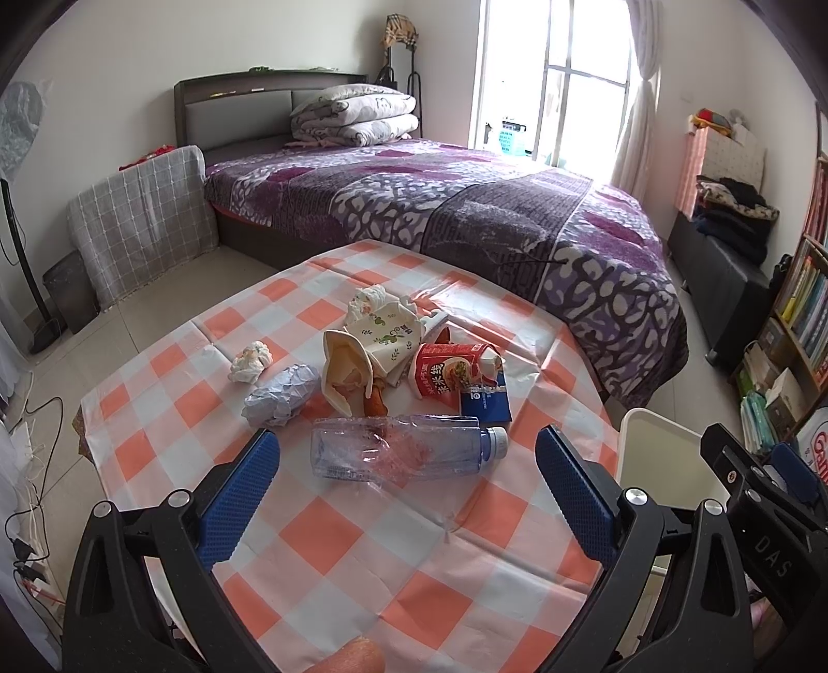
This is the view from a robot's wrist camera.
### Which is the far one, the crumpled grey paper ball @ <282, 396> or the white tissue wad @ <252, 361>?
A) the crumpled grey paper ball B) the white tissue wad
B

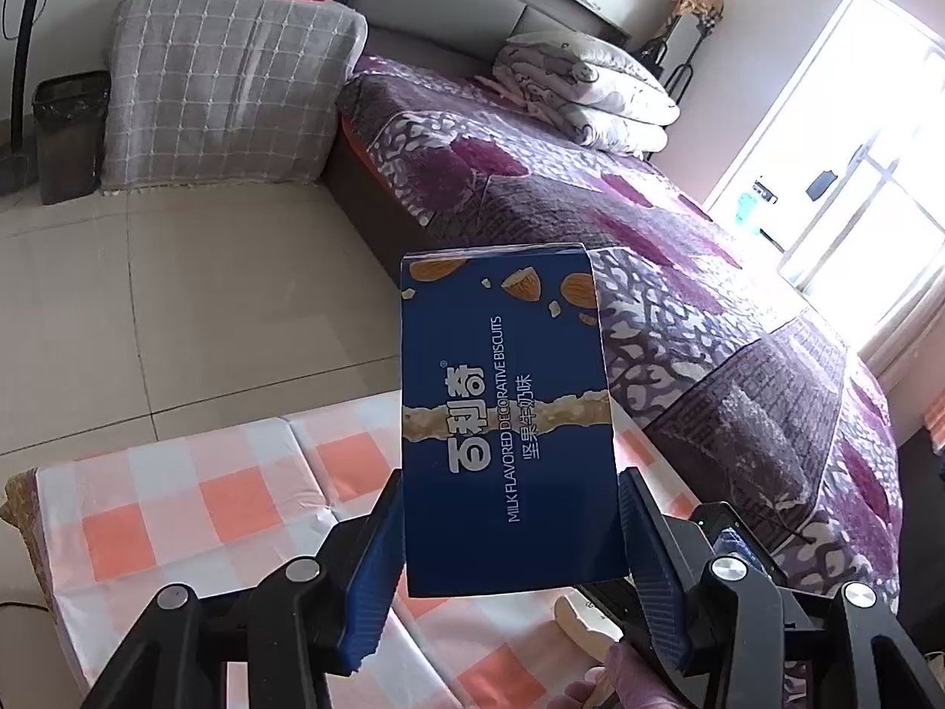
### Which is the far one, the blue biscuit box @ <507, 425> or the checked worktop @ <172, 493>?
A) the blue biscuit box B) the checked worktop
B

